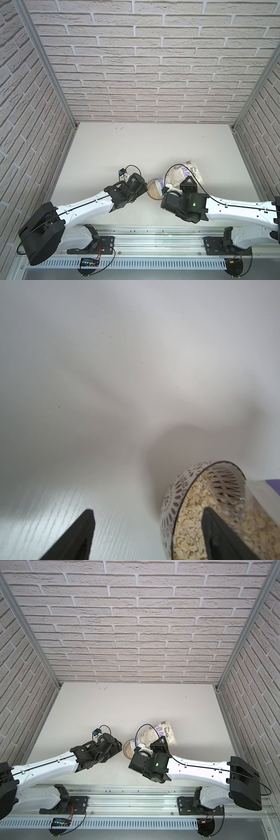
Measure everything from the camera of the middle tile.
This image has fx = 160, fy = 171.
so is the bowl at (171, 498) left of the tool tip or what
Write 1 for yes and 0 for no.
0
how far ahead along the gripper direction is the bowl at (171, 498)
30 mm.
